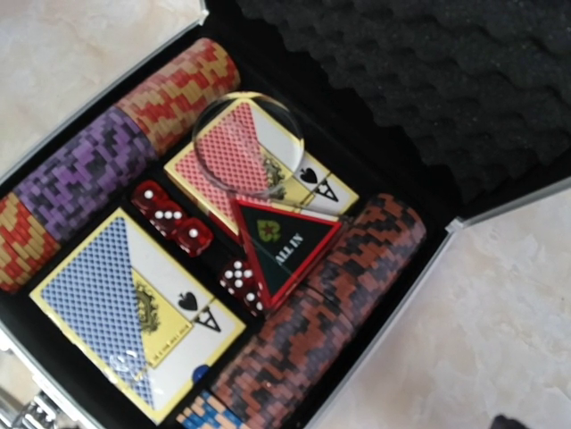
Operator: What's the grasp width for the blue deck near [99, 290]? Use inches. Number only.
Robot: 3.4
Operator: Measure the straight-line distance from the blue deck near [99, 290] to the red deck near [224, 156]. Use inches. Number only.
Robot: 3.8
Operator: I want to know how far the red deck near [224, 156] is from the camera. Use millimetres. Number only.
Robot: 245
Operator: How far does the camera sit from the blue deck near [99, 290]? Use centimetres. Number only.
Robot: 21.5
